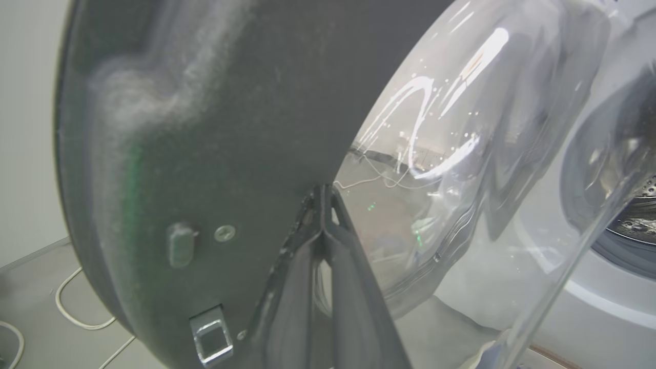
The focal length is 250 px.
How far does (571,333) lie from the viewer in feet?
1.427

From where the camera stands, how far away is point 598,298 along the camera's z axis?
0.396m

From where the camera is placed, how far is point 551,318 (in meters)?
0.447

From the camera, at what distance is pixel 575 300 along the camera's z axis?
0.409 m
